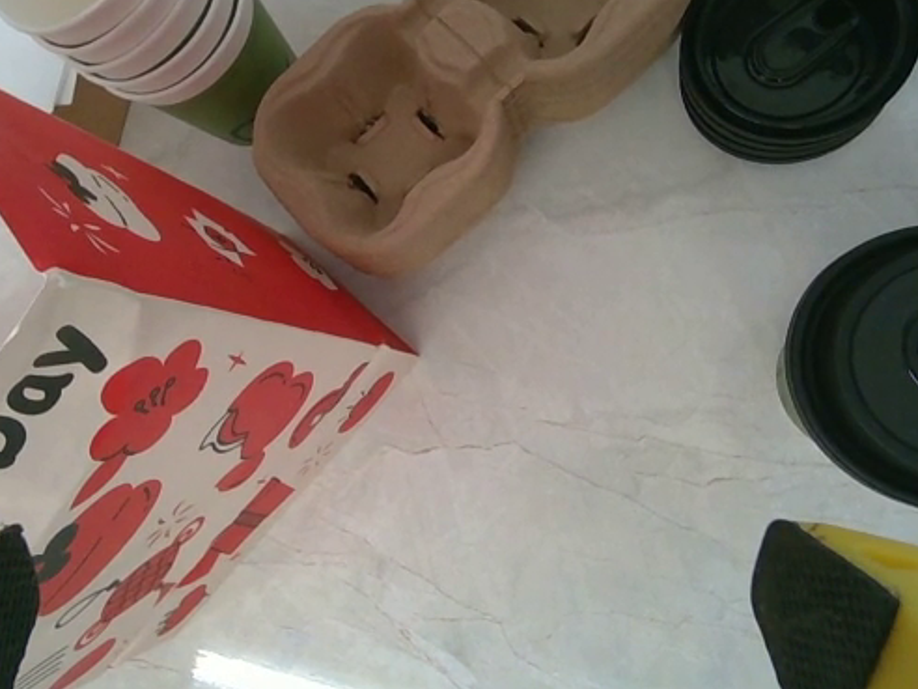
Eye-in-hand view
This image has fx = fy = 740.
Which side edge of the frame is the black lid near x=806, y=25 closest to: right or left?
Right
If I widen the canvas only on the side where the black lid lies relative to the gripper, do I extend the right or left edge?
Right
